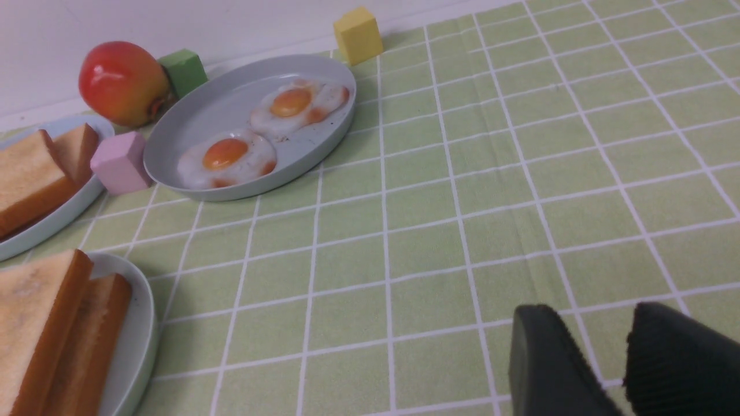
Distance of the plate @ (x=138, y=340) from the lens in centimetres? Roughly is fine. Reply in plain English. Not visible? Then just say "absent". Maybe 32 centimetres.
The surface at (x=186, y=351) is how far from the camera in centimetres? Roughly is fine. Reply in plain English. It's roughly 31 centimetres from the lens.
